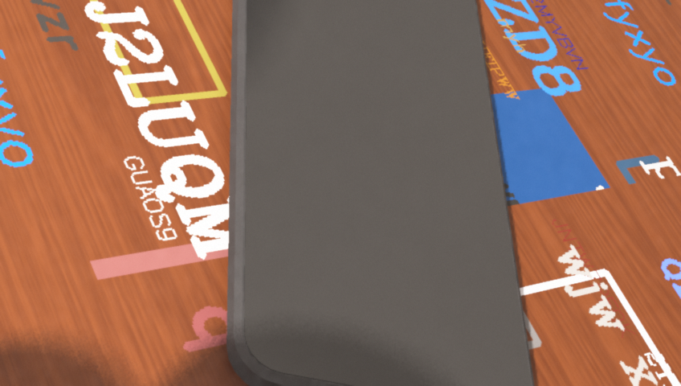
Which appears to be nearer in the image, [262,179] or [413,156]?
[262,179]

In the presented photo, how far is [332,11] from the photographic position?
0.382m

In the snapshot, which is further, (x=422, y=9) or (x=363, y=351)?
(x=422, y=9)

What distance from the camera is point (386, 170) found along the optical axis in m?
0.351

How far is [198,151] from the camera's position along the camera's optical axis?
34.0 centimetres

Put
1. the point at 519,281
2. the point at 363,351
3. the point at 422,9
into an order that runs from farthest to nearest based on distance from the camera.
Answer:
the point at 422,9, the point at 519,281, the point at 363,351

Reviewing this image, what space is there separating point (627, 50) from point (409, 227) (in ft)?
0.453

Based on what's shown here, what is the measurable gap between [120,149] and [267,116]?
0.040 metres

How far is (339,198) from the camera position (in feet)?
1.109

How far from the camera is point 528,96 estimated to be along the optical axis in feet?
1.333

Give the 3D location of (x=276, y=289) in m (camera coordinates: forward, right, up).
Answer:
(0.312, -0.015, -0.023)

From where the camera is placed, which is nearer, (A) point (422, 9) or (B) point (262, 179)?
(B) point (262, 179)

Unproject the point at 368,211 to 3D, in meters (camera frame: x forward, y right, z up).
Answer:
(0.339, 0.007, -0.005)

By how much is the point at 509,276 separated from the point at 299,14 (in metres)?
0.095

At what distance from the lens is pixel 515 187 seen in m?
0.379

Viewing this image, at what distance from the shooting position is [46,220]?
309mm

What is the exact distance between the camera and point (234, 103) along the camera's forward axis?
349 millimetres

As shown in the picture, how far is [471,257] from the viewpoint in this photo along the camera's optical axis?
1.126 feet

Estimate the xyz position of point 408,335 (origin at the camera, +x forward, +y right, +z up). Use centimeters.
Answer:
(31.9, 1.6, -3.4)

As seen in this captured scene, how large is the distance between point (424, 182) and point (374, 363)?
0.203 ft

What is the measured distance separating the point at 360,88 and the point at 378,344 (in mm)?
83

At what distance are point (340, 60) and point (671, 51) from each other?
0.139m

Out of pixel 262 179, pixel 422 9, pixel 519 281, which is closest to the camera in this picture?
pixel 262 179
